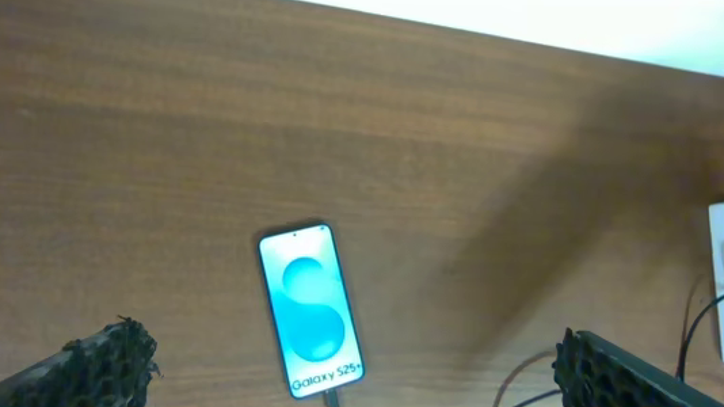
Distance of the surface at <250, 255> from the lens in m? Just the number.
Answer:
0.441
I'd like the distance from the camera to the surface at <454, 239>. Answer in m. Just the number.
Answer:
0.496
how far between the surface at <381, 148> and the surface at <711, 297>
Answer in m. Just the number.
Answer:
0.479
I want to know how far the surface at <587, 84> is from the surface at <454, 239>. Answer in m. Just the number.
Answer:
0.291
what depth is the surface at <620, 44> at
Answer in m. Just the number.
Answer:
0.565
